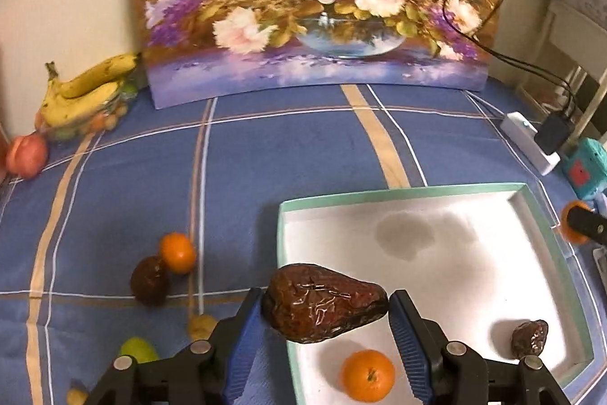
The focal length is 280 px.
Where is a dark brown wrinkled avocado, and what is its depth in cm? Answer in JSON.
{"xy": [320, 305], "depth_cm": 10.2}
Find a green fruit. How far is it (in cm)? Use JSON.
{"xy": [138, 350], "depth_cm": 15.2}
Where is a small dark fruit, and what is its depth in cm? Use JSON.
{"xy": [530, 339], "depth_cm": 16.8}
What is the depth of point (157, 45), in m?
0.275
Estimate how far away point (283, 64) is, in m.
0.349
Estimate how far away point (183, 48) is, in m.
0.292
